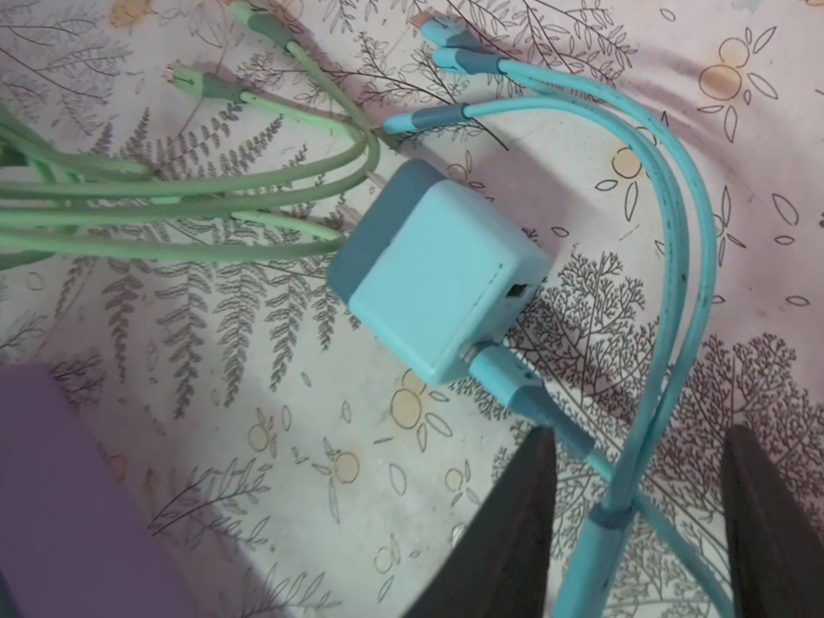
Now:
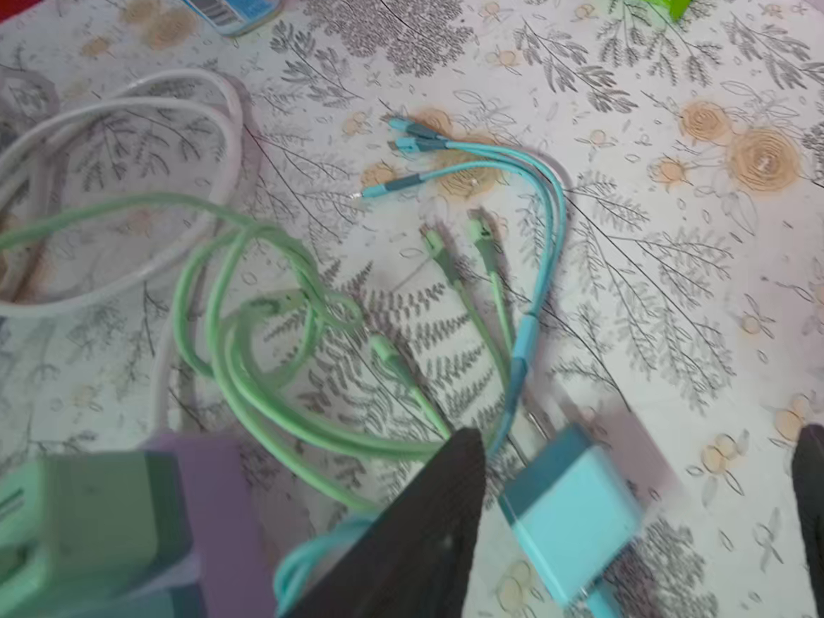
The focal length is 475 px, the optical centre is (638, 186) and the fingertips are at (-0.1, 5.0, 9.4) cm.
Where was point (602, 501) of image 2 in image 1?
[463, 242]
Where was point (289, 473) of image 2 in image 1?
[114, 373]
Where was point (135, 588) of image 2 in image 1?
out of view
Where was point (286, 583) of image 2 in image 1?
out of view
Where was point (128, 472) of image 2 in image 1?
out of view
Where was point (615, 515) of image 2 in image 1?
[485, 253]
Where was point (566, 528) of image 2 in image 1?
[418, 289]
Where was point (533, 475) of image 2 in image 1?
[365, 240]
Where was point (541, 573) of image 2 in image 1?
[398, 353]
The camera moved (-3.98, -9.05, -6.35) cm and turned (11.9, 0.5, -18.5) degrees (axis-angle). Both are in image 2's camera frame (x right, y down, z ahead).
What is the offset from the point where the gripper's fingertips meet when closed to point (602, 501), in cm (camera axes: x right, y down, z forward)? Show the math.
Same point in image 1: (463, 242)
Lens distortion: small, but non-square pixels can throw off triangulation
Depth ≈ 18.2 cm
Right of the camera ≈ -1.4 cm
Down from the camera ≈ 11.3 cm
From the fingertips = (right, down, depth) - fingertips = (-1.4, 11.3, 18.2) - (-0.1, 5.0, 9.4) = (-1.3, 6.3, 8.8) cm
Would the fingertips close on that exact spot? no
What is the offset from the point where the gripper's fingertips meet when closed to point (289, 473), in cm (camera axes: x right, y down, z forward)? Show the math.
Same point in image 1: (114, 373)
Lens distortion: small
With the camera's turn undone = (114, 373) rotated by (-11.9, -0.5, 18.5) degrees = (16, 298)
Disparity in x = 16 - 289 = -273 px
Pixels from centre = 16 - 638 = -622 px
Depth = (focal length * move right - pixels from centre * move ahead) / disparity = (475 * (-3.98) - (-622) * (-6.35)) / (-273) = (-1890.5 - 3949.7) / (-273) = -5840.2 / (-273) = 21.4 cm
Right of the camera ≈ -15.7 cm
Down from the camera ≈ 12.1 cm
From the fingertips = (right, down, depth) - fingertips = (-15.7, 12.1, 21.4) - (-0.1, 5.0, 9.4) = (-15.6, 7.1, 12.0) cm
Would the fingertips close on that exact spot? no
